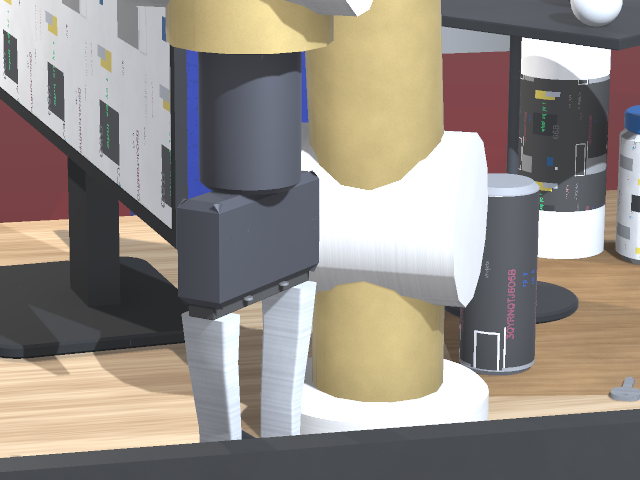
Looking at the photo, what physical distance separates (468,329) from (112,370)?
250 mm

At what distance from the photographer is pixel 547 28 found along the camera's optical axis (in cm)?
165.1

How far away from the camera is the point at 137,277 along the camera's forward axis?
1848mm

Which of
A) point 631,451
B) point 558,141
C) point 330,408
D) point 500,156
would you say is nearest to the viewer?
point 631,451

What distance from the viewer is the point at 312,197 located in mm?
1231

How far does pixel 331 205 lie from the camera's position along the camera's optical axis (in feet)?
4.72

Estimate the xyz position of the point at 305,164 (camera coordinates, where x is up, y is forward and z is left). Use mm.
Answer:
(46, 1450, 9)

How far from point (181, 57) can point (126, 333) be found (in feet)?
1.00

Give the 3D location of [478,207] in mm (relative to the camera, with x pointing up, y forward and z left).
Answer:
(21, 1492, -100)

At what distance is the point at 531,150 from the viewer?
1935 mm

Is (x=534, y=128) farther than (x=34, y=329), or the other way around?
(x=534, y=128)

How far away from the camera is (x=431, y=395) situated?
148.7 cm

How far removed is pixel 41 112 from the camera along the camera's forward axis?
1818mm

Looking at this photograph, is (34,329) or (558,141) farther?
(558,141)

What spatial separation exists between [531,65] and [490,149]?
3.35 metres

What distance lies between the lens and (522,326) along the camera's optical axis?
163.3cm

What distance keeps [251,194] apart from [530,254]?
0.48 m
